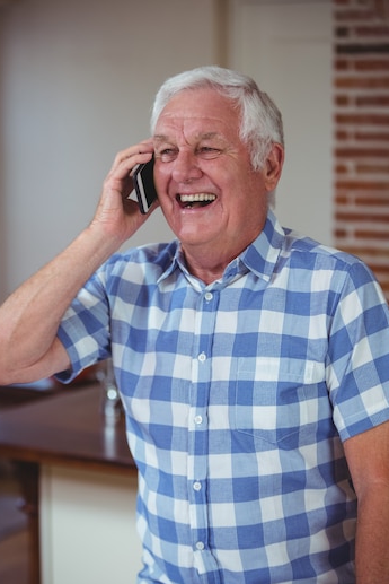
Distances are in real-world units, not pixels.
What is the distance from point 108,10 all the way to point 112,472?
3.22 m

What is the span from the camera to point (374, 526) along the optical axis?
152 centimetres

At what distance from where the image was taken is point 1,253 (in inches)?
218

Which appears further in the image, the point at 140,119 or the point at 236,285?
the point at 140,119

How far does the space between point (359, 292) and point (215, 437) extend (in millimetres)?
321

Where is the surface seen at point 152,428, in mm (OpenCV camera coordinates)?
(-69, 225, 1695)

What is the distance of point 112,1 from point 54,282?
11.9 feet

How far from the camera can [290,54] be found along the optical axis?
4738 mm

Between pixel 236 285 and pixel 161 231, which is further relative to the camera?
pixel 161 231

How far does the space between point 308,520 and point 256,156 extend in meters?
0.59

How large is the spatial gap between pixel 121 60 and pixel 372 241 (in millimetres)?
1609

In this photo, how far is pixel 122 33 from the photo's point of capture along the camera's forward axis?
5.08 metres

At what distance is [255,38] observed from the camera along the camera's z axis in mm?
4817

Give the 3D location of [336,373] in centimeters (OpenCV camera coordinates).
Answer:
(21, 12, 154)

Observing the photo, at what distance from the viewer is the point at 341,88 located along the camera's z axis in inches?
173

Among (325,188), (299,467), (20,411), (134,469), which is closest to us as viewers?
(299,467)

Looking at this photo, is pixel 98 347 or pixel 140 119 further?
pixel 140 119

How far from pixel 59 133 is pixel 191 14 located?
95cm

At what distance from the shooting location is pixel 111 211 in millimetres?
1797

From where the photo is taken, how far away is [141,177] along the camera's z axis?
5.76 feet

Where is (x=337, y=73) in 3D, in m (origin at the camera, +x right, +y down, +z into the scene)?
(0.61, -0.92, 4.40)

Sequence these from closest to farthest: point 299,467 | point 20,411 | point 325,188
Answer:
point 299,467
point 20,411
point 325,188

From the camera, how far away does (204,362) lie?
65.1 inches
